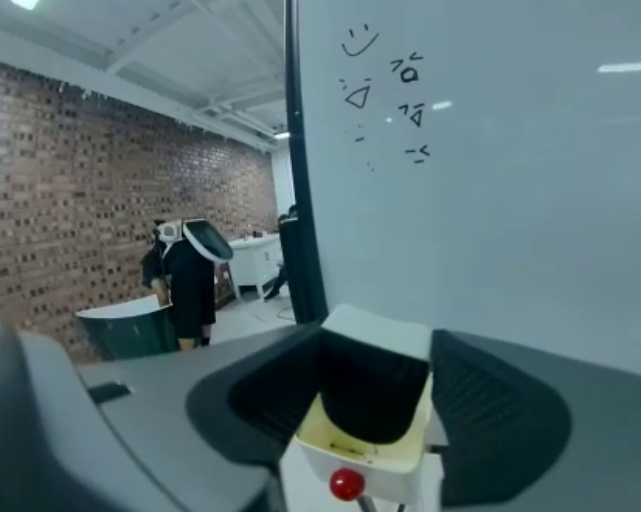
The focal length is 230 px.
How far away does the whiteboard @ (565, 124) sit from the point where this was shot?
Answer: ~10.1 cm
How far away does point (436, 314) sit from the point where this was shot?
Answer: ~20.6 cm
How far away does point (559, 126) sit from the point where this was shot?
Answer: ~10.5 cm
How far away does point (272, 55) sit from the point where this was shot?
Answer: ~208.2 cm
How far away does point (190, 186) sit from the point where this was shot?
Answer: ~289.4 cm
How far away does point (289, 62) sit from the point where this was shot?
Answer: ~22.0 cm
